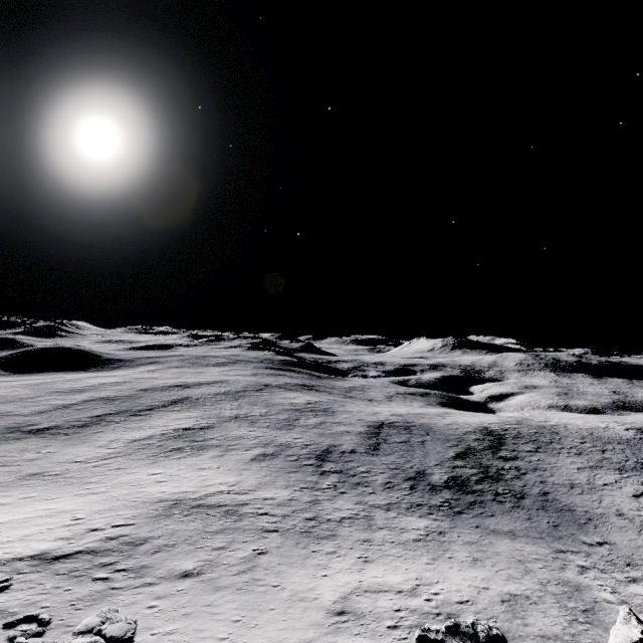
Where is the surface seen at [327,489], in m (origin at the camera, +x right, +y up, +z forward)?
(0.55, -16.65, 31.81)

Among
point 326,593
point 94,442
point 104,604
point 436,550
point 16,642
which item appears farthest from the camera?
point 94,442

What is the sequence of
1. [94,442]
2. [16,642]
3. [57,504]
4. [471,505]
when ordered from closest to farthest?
[16,642], [57,504], [471,505], [94,442]

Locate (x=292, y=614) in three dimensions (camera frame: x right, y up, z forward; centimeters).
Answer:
(-129, -1322, 1451)

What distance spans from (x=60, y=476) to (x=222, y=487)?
61.6 ft

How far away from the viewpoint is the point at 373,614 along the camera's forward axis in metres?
15.2

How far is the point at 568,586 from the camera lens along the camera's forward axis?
20.9 meters

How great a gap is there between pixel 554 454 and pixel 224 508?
46860 millimetres

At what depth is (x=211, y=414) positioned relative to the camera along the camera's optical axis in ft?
197

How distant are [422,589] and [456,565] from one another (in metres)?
5.11

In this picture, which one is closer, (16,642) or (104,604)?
(16,642)

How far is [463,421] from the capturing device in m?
62.2

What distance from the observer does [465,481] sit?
36.8 m

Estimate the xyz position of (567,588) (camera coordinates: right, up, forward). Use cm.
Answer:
(1579, -1715, 2067)

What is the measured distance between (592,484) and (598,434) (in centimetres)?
2431

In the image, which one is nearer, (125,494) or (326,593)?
(326,593)

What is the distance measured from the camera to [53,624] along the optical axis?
12.6 meters

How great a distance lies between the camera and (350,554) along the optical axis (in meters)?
20.8

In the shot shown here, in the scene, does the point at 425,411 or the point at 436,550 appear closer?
the point at 436,550

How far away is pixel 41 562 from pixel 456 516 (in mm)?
30312

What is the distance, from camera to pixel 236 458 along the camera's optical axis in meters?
38.5

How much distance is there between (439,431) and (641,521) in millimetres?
25925

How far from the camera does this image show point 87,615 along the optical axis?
13289 millimetres
